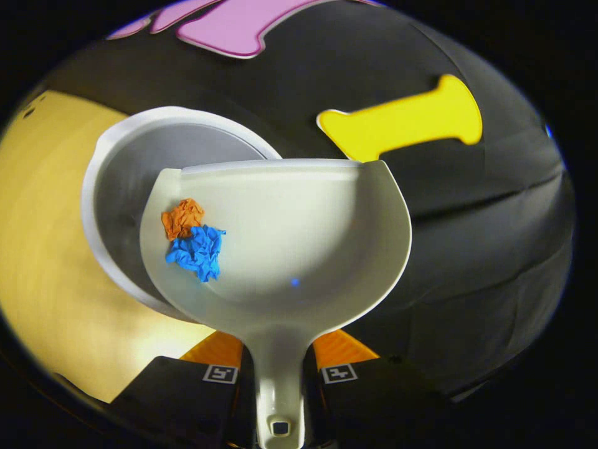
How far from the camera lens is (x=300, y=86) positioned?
8.43 inches

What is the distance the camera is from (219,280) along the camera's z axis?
0.141 meters

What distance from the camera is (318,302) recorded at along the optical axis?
5.31 inches

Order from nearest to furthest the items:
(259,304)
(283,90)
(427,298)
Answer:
(259,304) < (283,90) < (427,298)

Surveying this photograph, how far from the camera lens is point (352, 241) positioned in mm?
161

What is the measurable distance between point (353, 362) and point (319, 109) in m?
0.329

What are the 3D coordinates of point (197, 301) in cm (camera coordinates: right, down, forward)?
(-6.7, 5.9, 11.2)

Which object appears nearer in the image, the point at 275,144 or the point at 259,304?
the point at 259,304

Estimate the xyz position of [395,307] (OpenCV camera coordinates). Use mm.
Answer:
(398, 366, 667)

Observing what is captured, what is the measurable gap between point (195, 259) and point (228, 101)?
0.269 meters

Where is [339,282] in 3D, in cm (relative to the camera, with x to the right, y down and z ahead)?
(3.2, 5.0, 14.5)

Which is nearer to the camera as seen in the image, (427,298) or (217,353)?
(217,353)

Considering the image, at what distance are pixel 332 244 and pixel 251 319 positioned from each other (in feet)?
0.299

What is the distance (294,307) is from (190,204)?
12.2 centimetres

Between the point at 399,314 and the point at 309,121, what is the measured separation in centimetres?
81.3

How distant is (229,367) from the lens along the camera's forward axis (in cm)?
6.3

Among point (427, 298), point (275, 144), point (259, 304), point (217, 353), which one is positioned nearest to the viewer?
point (217, 353)

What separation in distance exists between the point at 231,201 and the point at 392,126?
0.289 m

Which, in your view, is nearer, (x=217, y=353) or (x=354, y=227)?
(x=217, y=353)

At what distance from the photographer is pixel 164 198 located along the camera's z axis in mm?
136

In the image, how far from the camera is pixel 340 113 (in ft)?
0.850

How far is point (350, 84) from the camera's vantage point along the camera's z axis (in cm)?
20.2

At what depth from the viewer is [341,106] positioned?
245 mm
